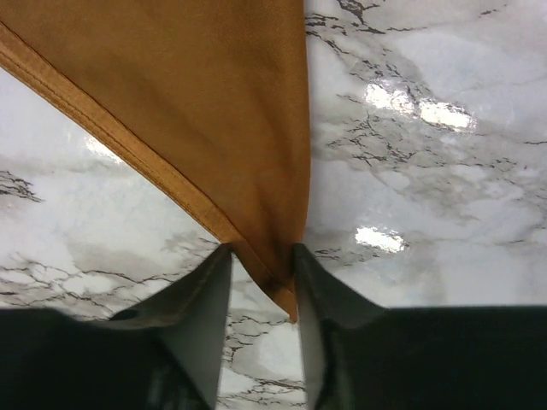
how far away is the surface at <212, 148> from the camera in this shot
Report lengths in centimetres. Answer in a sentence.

Relative to the camera, the surface at <212, 148> sits at a depth of 15.0 centimetres.

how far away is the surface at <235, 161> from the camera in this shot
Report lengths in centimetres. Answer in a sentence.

Relative to the camera, the surface at <235, 161> sits at a depth of 15.0 centimetres.

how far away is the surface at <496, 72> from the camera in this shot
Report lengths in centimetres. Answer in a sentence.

Relative to the camera, the surface at <496, 72> sits at a depth of 12.6 centimetres.

